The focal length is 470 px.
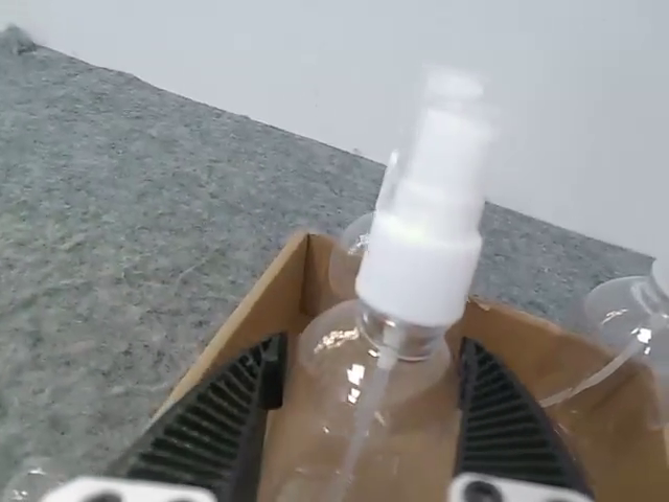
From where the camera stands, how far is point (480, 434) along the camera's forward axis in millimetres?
89

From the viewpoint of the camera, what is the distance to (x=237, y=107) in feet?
1.59

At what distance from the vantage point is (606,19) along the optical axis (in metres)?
0.34

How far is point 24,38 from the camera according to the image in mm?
504

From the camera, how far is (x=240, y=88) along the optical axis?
0.47m

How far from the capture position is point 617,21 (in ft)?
1.11

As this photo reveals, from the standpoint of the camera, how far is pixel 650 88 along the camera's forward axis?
0.36m
